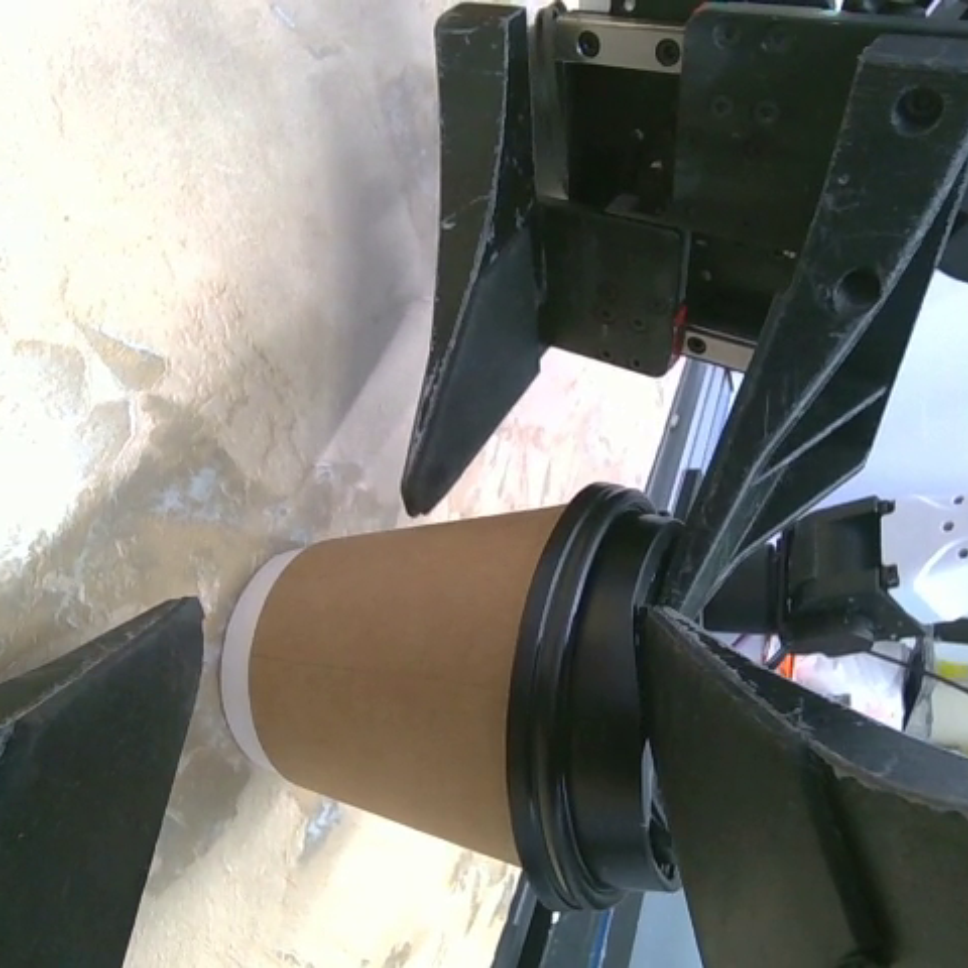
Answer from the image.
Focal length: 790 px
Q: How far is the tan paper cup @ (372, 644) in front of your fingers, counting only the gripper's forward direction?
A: 0.005 metres
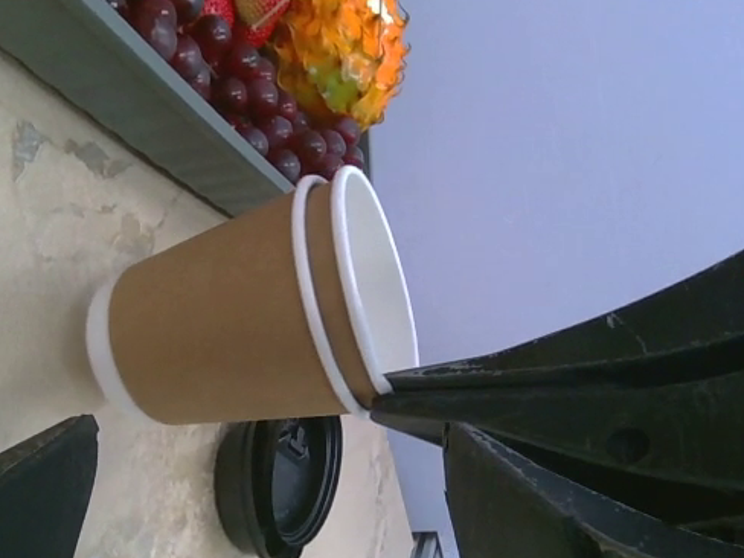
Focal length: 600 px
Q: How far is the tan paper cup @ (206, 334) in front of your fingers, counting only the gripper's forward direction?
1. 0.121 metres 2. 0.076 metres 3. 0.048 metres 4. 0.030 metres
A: 3.
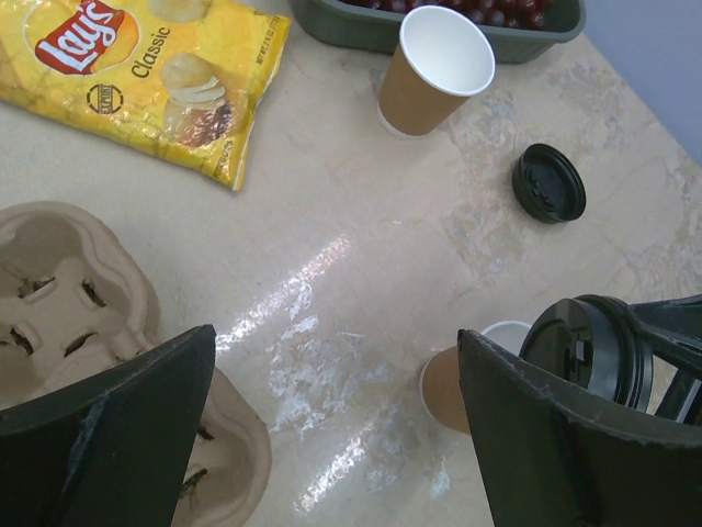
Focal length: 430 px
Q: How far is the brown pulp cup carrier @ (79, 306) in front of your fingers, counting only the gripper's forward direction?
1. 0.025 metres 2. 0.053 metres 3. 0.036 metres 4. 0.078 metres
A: 4.
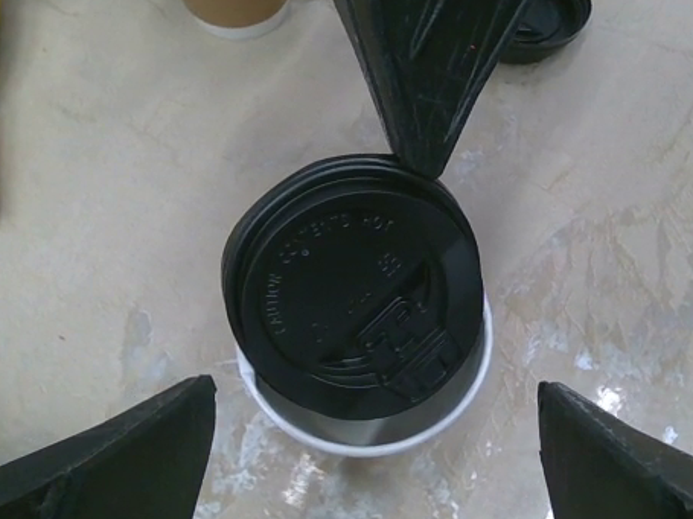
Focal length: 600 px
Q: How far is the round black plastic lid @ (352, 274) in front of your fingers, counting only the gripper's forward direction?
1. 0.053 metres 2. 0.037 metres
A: 1.
